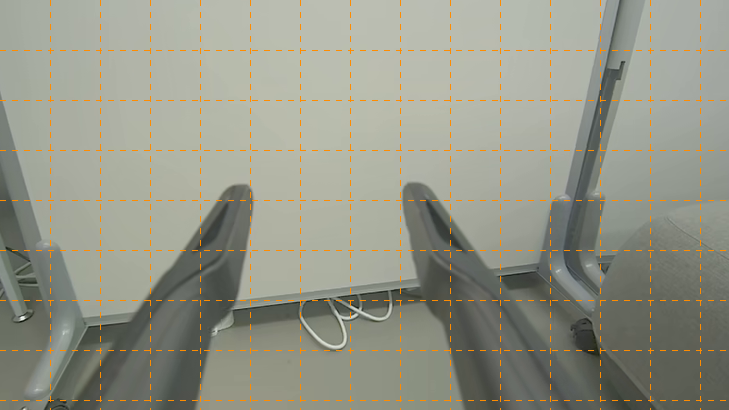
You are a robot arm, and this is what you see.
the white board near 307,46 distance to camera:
611 millimetres.
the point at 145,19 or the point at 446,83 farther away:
The point at 446,83.
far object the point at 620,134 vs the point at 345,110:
The point at 620,134.
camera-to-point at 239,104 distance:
628 millimetres.
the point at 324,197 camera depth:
736 millimetres.
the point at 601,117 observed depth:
798 millimetres.
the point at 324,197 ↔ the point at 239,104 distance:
220 millimetres.
